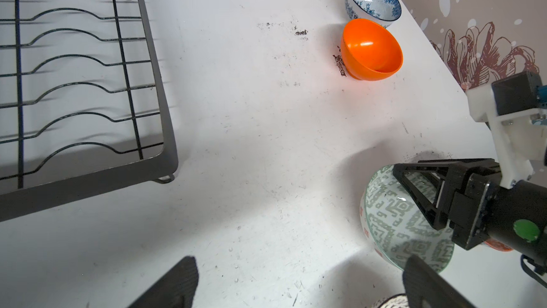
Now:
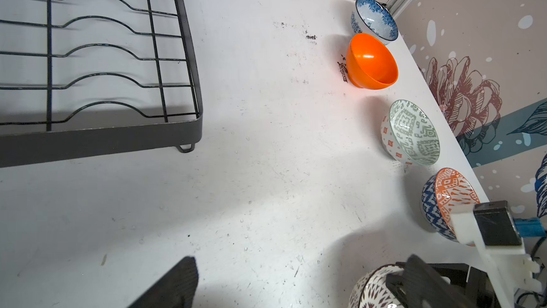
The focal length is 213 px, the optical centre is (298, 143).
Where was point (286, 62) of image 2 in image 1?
[274, 65]
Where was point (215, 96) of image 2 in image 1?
[196, 117]
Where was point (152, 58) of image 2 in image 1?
[124, 88]
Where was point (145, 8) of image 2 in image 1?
[115, 37]
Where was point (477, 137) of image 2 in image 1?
hidden
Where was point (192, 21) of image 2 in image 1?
[166, 40]
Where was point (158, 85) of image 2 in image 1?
[130, 117]
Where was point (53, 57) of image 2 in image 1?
[23, 105]
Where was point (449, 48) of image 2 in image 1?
[467, 16]
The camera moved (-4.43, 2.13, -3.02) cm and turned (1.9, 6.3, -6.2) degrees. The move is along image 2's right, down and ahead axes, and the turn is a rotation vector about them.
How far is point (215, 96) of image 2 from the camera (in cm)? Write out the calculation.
Same point in image 1: (196, 117)
Lens distortion: small
Without the rotation = (196, 117) rotated by (-1.9, -6.3, 6.2) degrees = (169, 110)
Parallax in x = 169 - 215 = -46 px
Pixels from centre = 169 - 298 = -129 px
Depth = (focal length · move right - pixels from centre · move ahead) / parallax = (213 · (-4.43) - (-129) · (-3.02)) / (-46) = (-943.59 - 389.58) / (-46) = -1333.17 / (-46) = 29.0 cm
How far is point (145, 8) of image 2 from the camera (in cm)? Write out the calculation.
Same point in image 1: (115, 37)
Lens distortion: small, but non-square pixels can throw off triangulation
Depth ≈ 29.3 cm
